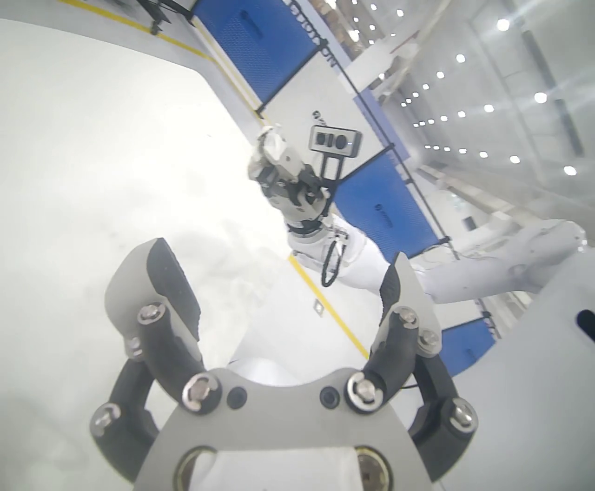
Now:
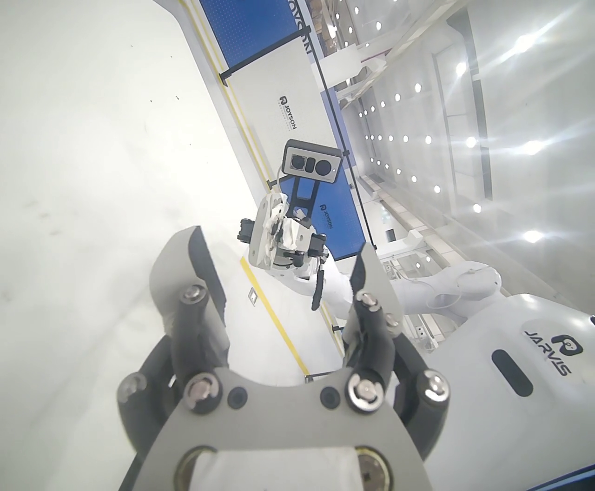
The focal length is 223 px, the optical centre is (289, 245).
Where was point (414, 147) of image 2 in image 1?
[474, 120]
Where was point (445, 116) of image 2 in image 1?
[500, 78]
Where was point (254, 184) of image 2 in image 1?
hidden
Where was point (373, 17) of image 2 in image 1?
[393, 7]
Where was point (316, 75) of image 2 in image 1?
[345, 83]
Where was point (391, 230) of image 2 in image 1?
[469, 218]
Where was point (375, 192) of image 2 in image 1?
[439, 180]
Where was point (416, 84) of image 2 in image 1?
[458, 55]
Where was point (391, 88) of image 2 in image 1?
[430, 68]
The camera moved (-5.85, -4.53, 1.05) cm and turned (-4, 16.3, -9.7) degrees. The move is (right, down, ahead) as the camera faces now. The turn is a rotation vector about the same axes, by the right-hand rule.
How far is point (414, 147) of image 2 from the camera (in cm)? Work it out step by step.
In image 1: (474, 120)
Lens distortion: too large to triangulate
Depth ≈ 611.0 cm
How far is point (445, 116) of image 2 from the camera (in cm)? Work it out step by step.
In image 1: (500, 78)
Lens distortion: too large to triangulate
Depth ≈ 472.9 cm
